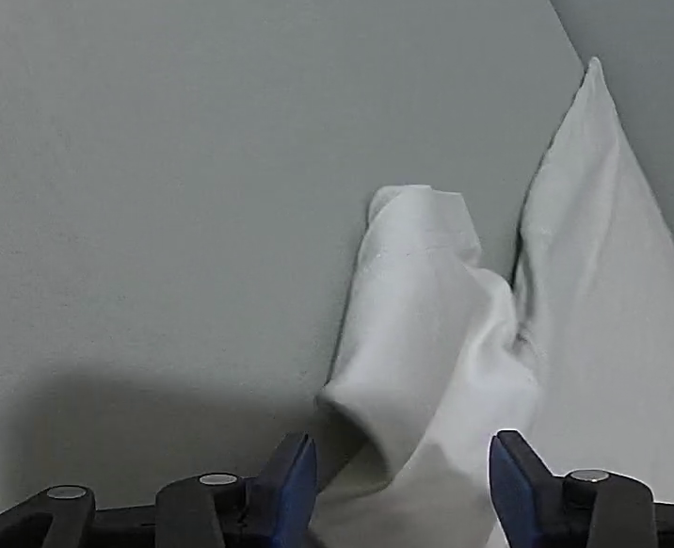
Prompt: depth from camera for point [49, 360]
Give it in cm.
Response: 12.5 cm

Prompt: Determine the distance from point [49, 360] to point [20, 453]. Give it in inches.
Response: 0.7 in

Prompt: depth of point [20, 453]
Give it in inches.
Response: 4.6 in

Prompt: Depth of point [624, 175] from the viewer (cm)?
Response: 44.2 cm

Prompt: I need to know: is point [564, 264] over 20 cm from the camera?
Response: yes

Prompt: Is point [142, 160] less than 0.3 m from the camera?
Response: yes

